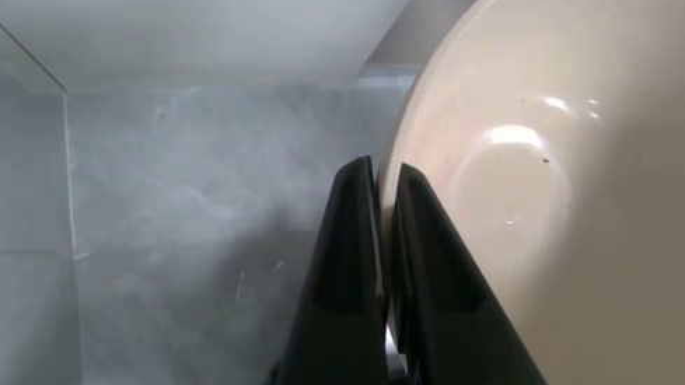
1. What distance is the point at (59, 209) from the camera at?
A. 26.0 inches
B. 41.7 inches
A
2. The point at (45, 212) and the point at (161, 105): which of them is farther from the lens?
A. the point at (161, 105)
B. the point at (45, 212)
A
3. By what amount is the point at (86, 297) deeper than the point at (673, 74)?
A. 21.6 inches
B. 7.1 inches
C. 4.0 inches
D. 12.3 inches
A
